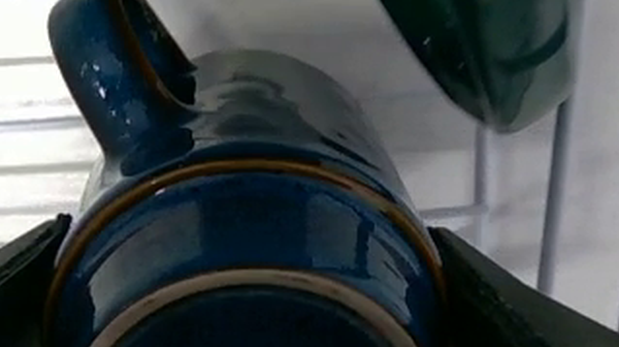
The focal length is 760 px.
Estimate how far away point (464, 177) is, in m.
0.206
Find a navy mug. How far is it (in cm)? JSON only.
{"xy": [247, 344], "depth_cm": 9.7}
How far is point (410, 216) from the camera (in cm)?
11.1
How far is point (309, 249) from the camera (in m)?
0.096
